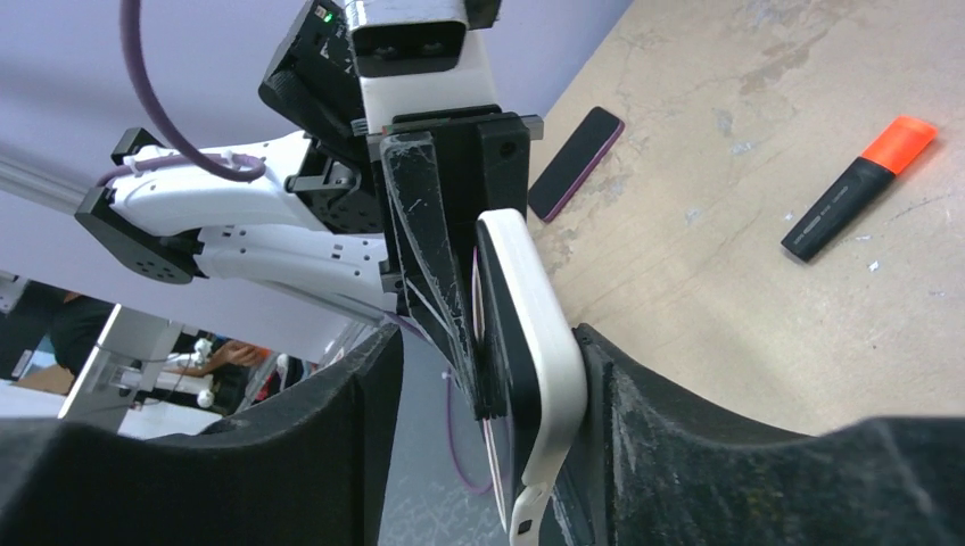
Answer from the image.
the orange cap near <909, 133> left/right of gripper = right
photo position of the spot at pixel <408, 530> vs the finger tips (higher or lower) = lower
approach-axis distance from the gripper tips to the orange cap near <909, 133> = 0.18 m
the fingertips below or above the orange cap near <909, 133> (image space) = below
